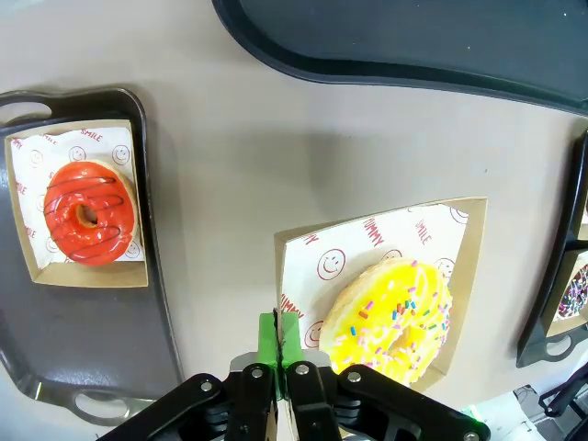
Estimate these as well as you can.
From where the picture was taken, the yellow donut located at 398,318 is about 7 inches away.
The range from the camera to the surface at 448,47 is 10 inches.
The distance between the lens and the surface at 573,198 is 12 inches.
